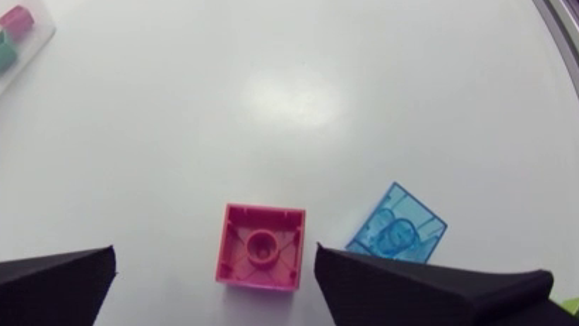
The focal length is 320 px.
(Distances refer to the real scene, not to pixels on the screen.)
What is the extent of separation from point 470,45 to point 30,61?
357 mm

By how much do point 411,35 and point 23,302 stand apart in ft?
0.80

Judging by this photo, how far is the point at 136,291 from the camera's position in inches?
5.03

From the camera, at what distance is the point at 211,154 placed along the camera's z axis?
0.525ft

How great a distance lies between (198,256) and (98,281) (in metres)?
0.06

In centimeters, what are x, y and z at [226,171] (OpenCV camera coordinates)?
(-3.1, 0.4, 15.6)

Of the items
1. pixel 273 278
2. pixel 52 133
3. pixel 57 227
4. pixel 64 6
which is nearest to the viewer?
pixel 273 278

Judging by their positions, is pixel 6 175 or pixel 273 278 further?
pixel 6 175

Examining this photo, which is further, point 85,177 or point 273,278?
point 85,177

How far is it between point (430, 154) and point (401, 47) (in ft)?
0.26

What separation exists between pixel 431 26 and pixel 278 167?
165 millimetres

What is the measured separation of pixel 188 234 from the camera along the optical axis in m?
0.14

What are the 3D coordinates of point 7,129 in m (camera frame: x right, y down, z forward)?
(-0.202, -0.028, 0.165)

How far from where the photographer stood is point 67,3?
0.752ft

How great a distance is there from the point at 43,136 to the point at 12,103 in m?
0.06

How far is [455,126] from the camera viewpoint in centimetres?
17.2

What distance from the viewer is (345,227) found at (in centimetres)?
14.6

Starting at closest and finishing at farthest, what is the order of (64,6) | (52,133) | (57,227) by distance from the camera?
(57,227)
(52,133)
(64,6)

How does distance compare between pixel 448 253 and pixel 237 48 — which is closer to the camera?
pixel 448 253

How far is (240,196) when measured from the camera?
15.0cm

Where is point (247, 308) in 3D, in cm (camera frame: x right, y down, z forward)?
(-1.6, 6.3, 12.8)

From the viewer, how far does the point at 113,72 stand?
185 millimetres

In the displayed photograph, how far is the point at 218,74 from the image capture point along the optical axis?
0.601ft
